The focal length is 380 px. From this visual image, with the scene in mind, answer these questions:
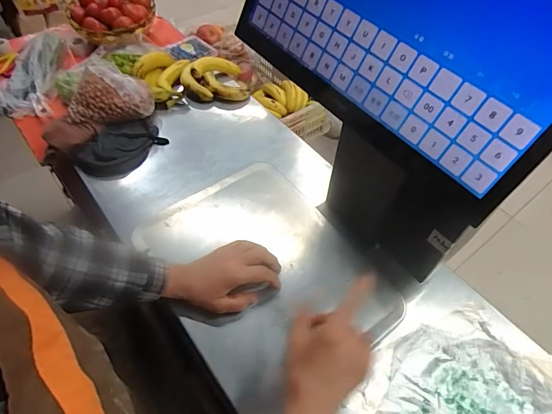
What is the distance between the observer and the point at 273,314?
1.852ft

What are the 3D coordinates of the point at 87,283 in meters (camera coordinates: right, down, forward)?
(-0.237, 0.096, 0.474)

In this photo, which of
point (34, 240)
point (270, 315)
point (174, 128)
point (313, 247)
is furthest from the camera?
point (174, 128)

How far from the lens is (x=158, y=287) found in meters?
0.519

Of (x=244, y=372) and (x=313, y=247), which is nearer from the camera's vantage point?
(x=244, y=372)

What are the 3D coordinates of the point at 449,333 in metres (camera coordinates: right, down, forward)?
(0.288, 0.210, 0.625)

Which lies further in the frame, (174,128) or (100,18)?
(100,18)

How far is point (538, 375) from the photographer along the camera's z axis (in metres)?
0.586

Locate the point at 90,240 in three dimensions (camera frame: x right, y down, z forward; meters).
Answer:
(-0.242, 0.044, 0.489)

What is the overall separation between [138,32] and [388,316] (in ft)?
3.532

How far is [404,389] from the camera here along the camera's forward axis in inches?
22.65

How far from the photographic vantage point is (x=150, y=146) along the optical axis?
2.847 ft

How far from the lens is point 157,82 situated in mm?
983

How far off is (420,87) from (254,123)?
0.627 m

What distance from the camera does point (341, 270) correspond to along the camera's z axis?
0.614 meters

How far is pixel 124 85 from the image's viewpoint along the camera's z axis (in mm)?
845

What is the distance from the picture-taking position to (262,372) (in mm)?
517

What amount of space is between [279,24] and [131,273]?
0.370m

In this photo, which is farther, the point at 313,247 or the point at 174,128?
the point at 174,128

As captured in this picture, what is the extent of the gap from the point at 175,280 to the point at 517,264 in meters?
1.918

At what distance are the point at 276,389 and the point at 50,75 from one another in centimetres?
100.0

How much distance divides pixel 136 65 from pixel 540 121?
94.1cm

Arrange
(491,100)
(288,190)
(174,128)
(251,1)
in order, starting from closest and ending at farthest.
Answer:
(491,100) → (251,1) → (288,190) → (174,128)
